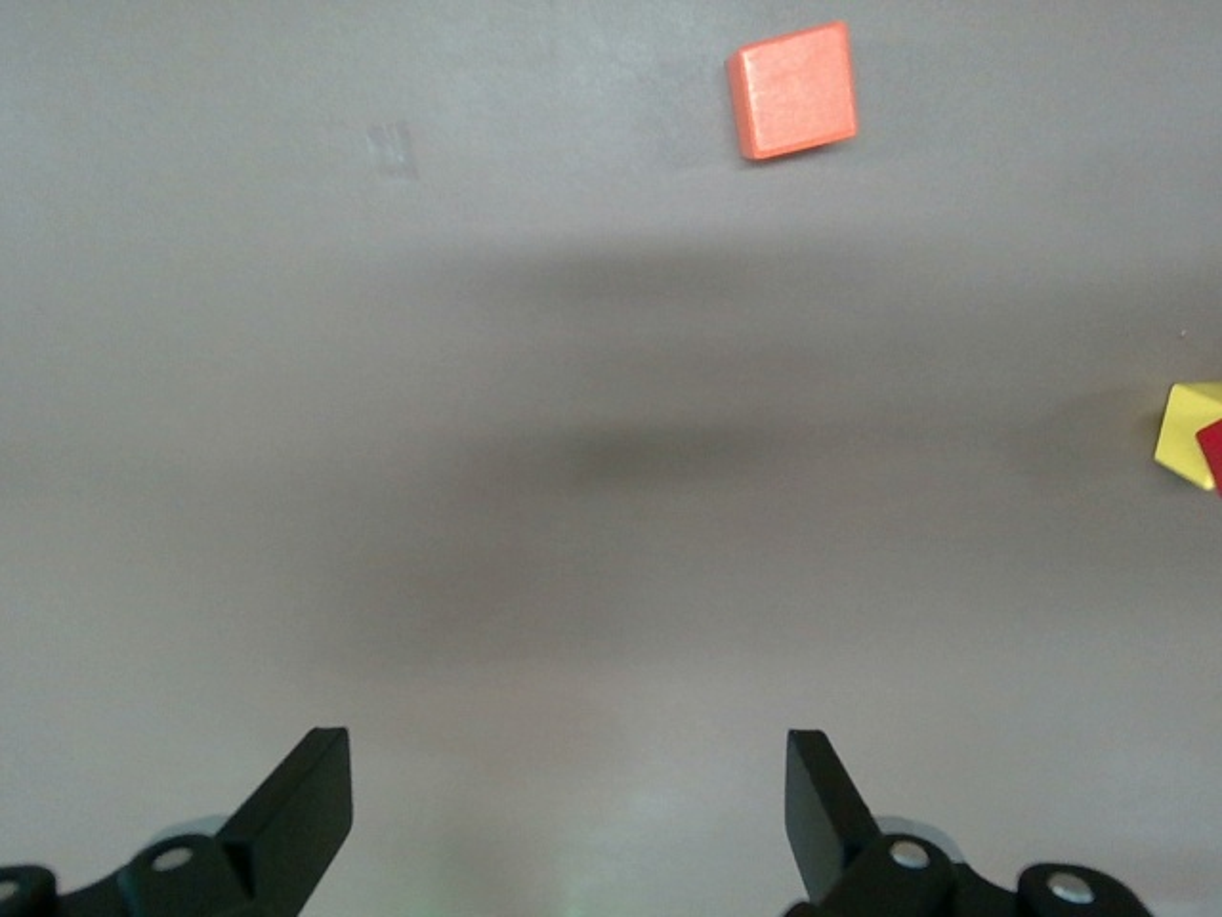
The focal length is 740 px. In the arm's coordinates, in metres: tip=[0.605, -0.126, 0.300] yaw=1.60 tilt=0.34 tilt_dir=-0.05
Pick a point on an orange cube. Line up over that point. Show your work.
Orange cube: at (791, 81)
Where the gripper would land: (611, 359)
Gap right in the picture ≈ 0.087 m
Gap up in the picture ≈ 0.145 m
Picture right, in the arm's axes = (cos(yaw), sin(yaw)) = (cos(1.60), sin(1.60)) = (-0.029, 1.000)
Picture up, in the arm's axes = (-sin(yaw), cos(yaw)) = (-1.000, -0.029)
Move = gap right · picture right + gap up · picture up = 0.087 · (-0.029, 1.000) + 0.145 · (-1.000, -0.029) = (-0.148, 0.083) m
Goal = tip + move = (0.605, -0.126) + (-0.148, 0.083) = (0.457, -0.043) m
Distance to move = √((-0.148)² + 0.083²) = 0.170 m
Lined up to begin with (within 0.02 m)? 0.170 ≥ 0.02, so no
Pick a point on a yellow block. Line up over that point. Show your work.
Yellow block: at (1194, 402)
Where the gripper would land: (611, 359)
Gap right in the picture ≈ 0.339 m
Gap up in the picture ≈ -0.023 m
Picture right, in the arm's axes = (cos(yaw), sin(yaw)) = (cos(1.60), sin(1.60)) = (-0.029, 1.000)
Picture up, in the arm's axes = (-sin(yaw), cos(yaw)) = (-1.000, -0.029)
Move = gap right · picture right + gap up · picture up = 0.339 · (-0.029, 1.000) + (-0.023) · (-1.000, -0.029) = (0.013, 0.340) m
Goal = tip + move = (0.605, -0.126) + (0.013, 0.340) = (0.618, 0.214) m
Distance to move = √(0.013² + 0.340²) = 0.340 m
Lined up to begin with (within 0.02 m)? 0.340 ≥ 0.02, so no
